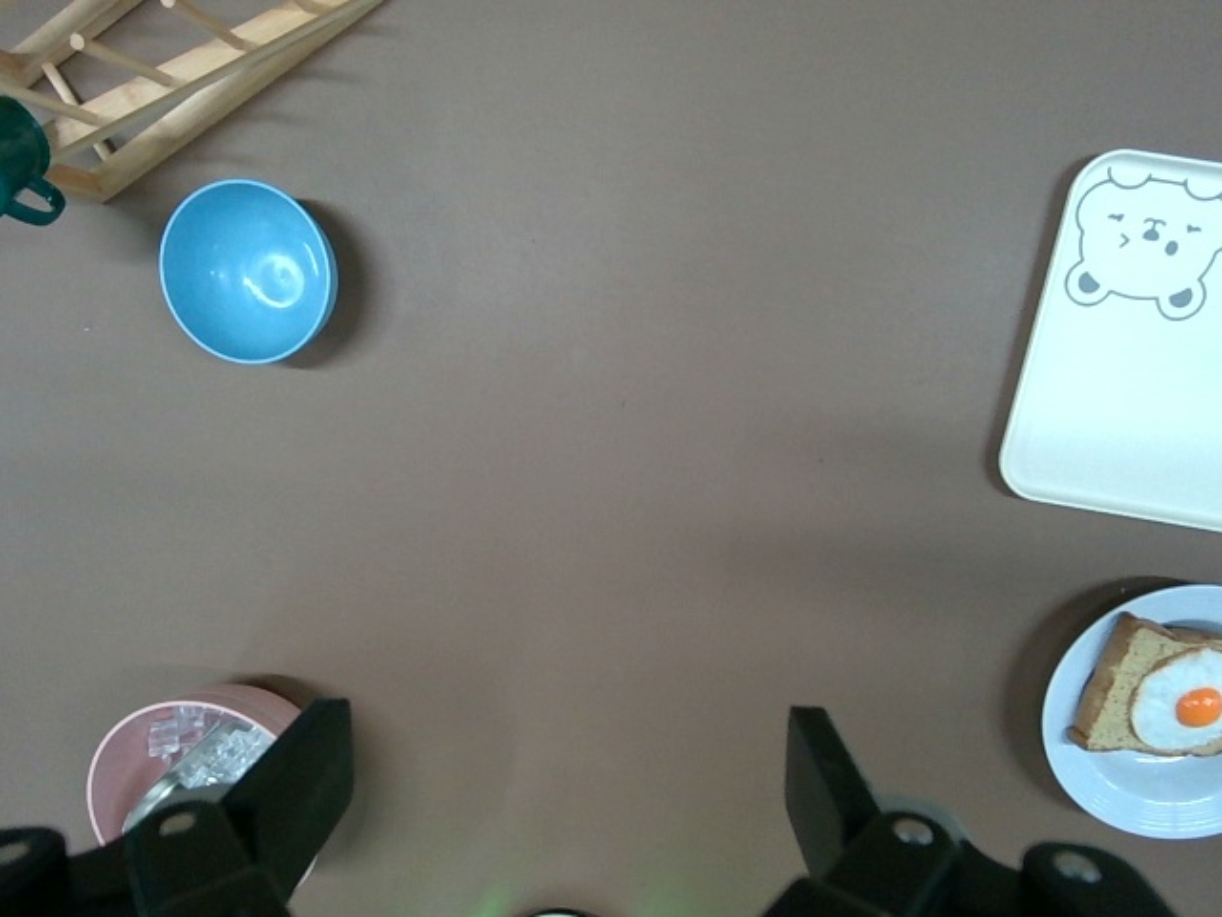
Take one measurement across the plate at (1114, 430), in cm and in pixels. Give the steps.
Real span ~ 27.0 cm
Opposite edges: (1107, 511), (1164, 154)
Span in pixels = sqrt((1164 - 1107)**2 + (511 - 154)**2) = 362 px
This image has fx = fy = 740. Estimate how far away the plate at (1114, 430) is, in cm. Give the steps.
Distance = focal length * real span / span in pixels = 740 * 27.0 / 362 = 55.2 cm
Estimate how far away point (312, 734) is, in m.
0.133
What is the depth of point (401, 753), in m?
0.675
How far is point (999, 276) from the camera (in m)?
0.567
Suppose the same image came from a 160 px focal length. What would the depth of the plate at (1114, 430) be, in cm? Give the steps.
Distance = focal length * real span / span in pixels = 160 * 27.0 / 362 = 11.9 cm
